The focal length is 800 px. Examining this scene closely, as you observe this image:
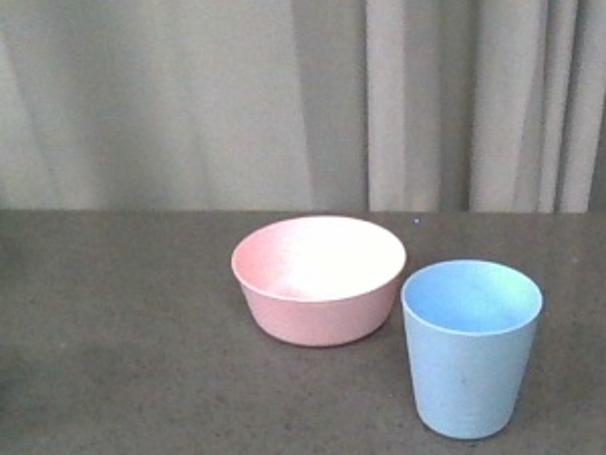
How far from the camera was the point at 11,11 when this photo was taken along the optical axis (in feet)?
2.30

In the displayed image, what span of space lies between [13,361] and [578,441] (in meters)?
0.38

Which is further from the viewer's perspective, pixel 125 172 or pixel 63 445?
pixel 125 172

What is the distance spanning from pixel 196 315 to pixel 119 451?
0.506 feet

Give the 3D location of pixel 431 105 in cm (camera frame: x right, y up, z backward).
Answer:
(11.1, 10.3, -69.5)

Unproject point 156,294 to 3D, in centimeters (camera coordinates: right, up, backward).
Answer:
(-11.2, -5.3, -63.3)

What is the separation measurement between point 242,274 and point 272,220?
181 millimetres

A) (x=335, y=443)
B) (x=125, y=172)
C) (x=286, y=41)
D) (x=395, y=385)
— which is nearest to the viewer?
(x=335, y=443)

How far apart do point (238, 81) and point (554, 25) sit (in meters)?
0.26

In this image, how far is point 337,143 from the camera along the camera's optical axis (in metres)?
0.72

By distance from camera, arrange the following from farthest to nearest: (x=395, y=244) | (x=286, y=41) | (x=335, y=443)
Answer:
1. (x=286, y=41)
2. (x=395, y=244)
3. (x=335, y=443)

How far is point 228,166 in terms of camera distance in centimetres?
75.6

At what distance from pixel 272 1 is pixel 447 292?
12.12 inches

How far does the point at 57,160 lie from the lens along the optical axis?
0.77 m

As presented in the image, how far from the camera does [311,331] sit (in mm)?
539

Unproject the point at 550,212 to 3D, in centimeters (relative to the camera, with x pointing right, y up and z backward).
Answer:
(23.0, 1.4, -73.4)

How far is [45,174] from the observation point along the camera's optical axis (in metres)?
0.78

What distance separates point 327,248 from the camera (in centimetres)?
62.4

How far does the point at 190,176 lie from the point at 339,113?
15.9cm

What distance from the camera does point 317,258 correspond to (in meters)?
0.62

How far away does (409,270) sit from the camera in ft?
2.10

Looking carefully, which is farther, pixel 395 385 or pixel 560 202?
pixel 560 202

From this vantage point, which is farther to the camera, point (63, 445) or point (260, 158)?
point (260, 158)
